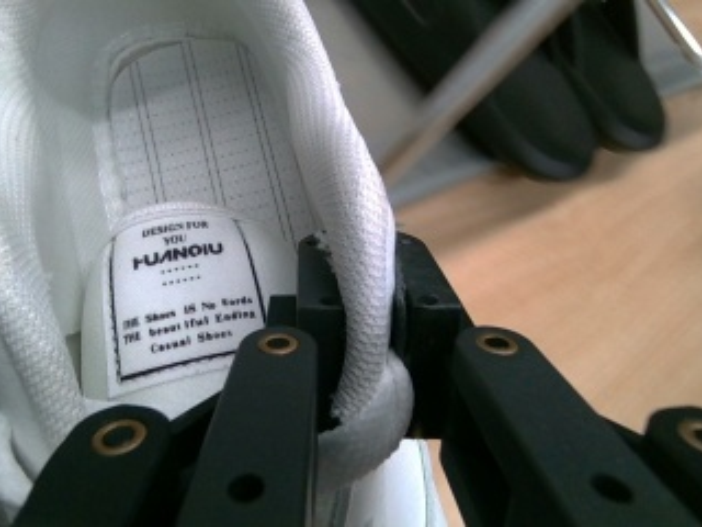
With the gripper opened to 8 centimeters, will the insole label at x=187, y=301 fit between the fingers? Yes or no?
Yes.
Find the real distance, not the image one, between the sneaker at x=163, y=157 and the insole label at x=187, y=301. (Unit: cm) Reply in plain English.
Close to 6.1 centimeters.
